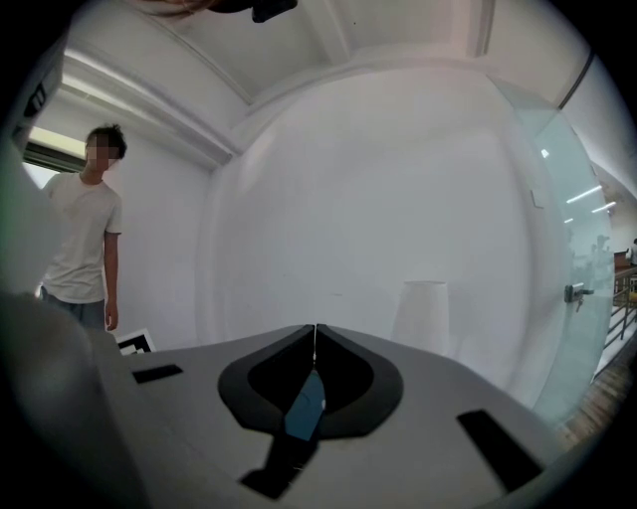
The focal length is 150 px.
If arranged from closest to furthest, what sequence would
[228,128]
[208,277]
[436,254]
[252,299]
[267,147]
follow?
1. [436,254]
2. [252,299]
3. [267,147]
4. [208,277]
5. [228,128]

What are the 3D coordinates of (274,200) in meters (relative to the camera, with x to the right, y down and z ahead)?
(-0.253, -0.296, 0.797)

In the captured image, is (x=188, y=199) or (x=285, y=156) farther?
(x=188, y=199)

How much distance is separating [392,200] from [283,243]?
1.772 ft

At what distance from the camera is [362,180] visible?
2.006 ft

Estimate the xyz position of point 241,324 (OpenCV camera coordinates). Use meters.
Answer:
(-0.482, 0.444, 0.817)

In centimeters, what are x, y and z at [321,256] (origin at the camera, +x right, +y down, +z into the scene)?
(1.1, 1.8, 65.4)

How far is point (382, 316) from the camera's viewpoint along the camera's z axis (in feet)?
1.739

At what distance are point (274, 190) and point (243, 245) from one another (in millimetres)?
378

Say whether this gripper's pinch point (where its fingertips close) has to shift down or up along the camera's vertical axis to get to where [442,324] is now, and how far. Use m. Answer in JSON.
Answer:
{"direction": "down", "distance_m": 0.111}

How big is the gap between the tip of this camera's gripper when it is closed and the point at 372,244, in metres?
0.524

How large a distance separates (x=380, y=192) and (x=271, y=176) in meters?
0.639

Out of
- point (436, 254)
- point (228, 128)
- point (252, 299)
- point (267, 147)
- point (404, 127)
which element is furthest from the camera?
point (228, 128)

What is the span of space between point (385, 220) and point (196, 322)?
164.5 centimetres

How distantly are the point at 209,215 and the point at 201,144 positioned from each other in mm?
590

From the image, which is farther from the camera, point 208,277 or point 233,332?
point 208,277

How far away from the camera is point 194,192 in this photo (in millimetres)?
1071

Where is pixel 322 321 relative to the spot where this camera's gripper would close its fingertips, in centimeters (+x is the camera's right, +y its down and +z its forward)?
(2.2, 24.6, 51.3)

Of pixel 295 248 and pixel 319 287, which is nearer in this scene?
pixel 319 287

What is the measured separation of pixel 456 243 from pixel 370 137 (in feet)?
2.010

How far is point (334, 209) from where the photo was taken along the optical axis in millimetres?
651

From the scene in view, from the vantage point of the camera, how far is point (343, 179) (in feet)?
2.123

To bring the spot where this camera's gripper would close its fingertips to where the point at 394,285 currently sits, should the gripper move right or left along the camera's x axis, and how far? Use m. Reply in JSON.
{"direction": "right", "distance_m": 0.291}

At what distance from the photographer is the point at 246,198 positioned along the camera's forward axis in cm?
90.0

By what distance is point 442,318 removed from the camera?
0.883 ft

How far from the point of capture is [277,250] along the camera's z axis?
0.754m

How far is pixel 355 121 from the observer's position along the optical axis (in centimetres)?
64.7
